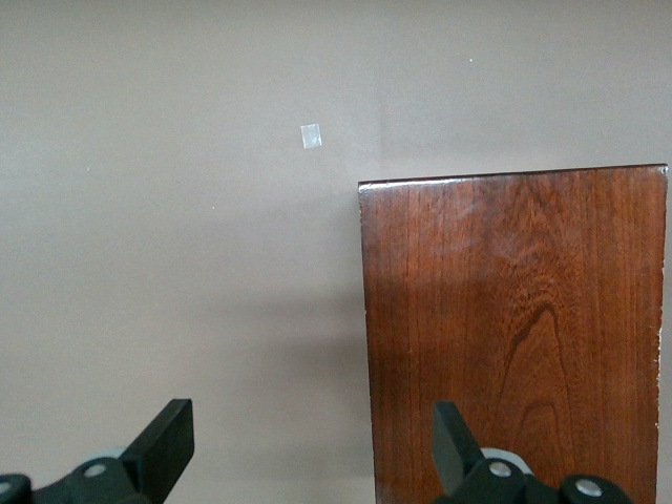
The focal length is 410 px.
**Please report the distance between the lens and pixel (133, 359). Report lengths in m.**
about 0.593 m

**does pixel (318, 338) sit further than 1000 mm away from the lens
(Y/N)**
N

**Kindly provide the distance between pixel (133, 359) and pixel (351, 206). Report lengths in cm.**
about 38.8 cm

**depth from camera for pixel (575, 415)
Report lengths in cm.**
about 36.1 cm

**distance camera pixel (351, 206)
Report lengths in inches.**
about 21.7 in

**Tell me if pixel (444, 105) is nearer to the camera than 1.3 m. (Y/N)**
Y

